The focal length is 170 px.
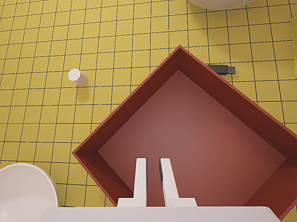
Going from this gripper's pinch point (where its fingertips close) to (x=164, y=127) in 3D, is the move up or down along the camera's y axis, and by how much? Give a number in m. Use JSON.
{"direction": "up", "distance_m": 0.030}

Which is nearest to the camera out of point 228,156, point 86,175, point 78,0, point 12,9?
point 228,156

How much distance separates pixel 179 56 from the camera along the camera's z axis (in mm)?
255

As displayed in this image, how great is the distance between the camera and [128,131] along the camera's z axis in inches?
11.44

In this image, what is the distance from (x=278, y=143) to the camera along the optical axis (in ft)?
0.755

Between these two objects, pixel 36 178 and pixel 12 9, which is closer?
pixel 36 178

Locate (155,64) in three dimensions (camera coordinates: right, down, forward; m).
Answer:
(0.012, -0.086, 0.311)

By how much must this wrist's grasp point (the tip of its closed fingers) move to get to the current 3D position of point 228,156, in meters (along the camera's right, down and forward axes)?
(0.119, 0.012, 0.072)

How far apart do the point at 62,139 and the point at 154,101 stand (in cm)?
18.3

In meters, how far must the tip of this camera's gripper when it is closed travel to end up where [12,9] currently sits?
0.483

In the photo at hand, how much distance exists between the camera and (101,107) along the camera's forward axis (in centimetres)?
31.0

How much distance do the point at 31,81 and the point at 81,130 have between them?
15.7 cm

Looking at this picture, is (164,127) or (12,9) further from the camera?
(12,9)

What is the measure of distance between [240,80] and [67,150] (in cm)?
32.7

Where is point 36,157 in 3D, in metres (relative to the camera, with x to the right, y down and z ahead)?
(-0.206, 0.087, 0.309)

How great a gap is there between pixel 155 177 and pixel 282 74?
26.7cm

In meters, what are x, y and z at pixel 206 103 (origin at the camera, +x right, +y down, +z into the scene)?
(0.097, -0.013, 0.281)

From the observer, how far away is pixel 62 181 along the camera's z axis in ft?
0.961

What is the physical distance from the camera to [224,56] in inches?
11.63

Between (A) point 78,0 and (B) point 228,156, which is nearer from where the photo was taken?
(B) point 228,156

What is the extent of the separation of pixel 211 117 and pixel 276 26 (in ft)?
0.653

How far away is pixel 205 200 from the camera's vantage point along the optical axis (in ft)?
0.827

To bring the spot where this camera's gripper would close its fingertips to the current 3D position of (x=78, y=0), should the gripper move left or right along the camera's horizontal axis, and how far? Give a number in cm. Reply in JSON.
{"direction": "left", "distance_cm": 15.8}

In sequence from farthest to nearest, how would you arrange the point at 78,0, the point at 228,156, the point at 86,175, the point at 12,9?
1. the point at 12,9
2. the point at 78,0
3. the point at 86,175
4. the point at 228,156

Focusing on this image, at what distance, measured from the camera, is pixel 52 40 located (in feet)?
1.172

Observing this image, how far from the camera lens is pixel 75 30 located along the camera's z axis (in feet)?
1.160
